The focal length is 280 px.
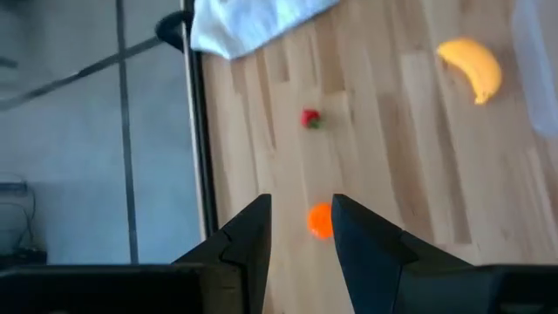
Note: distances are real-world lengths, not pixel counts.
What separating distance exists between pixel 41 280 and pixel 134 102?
2.451 metres

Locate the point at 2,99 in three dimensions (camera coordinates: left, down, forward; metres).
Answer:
(2.964, -0.636, 2.971)

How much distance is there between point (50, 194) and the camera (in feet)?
8.398

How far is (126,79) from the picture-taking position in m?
2.221

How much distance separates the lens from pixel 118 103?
2.251 meters

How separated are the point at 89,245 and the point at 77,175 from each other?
0.607 metres

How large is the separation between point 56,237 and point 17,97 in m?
1.541

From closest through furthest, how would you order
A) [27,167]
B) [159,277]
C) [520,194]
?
[159,277] < [520,194] < [27,167]

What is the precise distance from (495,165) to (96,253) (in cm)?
271.9

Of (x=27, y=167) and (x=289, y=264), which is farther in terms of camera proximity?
(x=27, y=167)

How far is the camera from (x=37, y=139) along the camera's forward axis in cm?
268.4

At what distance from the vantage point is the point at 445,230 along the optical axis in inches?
15.21

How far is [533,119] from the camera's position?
13.89 inches

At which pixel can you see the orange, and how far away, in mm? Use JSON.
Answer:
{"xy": [320, 221], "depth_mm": 435}

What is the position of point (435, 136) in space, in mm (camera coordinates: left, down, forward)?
(-218, -33, 397)

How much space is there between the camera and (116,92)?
2.266 m

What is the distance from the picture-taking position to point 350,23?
454 mm

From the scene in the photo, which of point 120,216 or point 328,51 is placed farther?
point 120,216
